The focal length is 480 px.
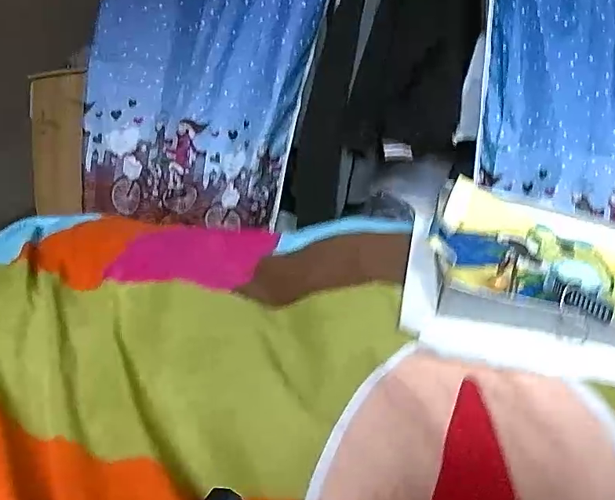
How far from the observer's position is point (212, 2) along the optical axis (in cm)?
104.6

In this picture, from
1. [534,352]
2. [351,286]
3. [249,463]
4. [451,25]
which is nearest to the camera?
[249,463]

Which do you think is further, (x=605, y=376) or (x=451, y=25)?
(x=451, y=25)

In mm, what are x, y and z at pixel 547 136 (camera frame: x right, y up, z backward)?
(528, 286, -992)

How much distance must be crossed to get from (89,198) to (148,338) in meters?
0.94

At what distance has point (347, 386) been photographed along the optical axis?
13.64 inches

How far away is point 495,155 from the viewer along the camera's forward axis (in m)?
1.01

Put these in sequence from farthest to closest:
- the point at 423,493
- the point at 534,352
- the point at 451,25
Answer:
the point at 451,25
the point at 534,352
the point at 423,493

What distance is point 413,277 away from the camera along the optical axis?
1.441ft

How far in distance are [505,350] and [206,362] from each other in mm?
247

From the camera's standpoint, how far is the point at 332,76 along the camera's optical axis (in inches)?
41.75

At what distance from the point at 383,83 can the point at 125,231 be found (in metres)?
0.67

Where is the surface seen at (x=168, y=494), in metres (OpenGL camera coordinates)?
(-0.099, -0.150, -0.277)

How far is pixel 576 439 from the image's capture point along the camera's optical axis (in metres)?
0.30

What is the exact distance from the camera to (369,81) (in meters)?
1.05

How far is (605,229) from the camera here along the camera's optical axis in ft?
1.79

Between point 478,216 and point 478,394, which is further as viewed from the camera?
point 478,216

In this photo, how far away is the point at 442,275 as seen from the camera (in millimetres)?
379

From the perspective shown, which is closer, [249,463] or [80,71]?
[249,463]

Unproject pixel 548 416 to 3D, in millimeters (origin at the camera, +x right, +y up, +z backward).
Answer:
(183, -124, -318)

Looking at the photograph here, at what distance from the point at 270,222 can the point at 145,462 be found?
948mm

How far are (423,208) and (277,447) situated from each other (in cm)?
127.8

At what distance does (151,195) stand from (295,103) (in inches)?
17.72
